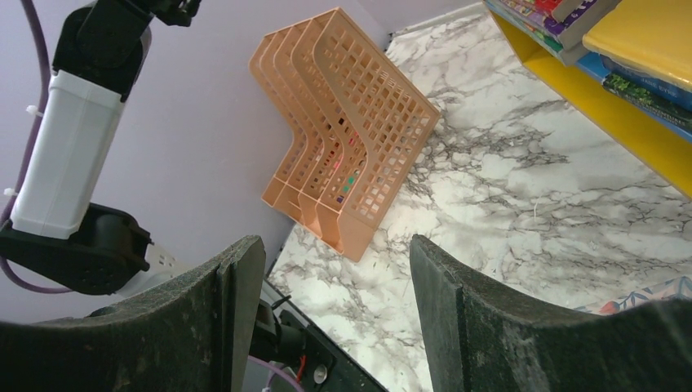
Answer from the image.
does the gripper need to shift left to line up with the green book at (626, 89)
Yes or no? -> No.
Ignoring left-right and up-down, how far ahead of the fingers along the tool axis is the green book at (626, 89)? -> Around 16.7 cm.
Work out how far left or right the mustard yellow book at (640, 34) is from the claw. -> Right by 21.4 cm.
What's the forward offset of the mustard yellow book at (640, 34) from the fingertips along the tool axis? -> Around 16.9 cm.
